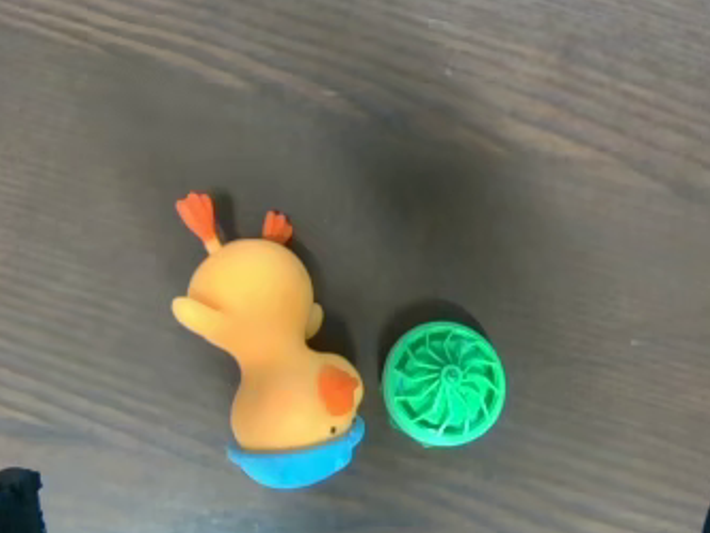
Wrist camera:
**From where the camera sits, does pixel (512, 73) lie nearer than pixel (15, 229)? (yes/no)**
no

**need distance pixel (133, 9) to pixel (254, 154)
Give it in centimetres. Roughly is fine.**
11

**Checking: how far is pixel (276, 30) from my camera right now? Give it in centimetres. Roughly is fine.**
36

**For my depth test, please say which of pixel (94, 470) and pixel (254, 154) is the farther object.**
pixel (254, 154)

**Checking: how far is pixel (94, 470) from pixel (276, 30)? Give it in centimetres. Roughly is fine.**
23

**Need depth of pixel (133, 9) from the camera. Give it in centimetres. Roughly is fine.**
36

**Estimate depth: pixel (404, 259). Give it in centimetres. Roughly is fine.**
33

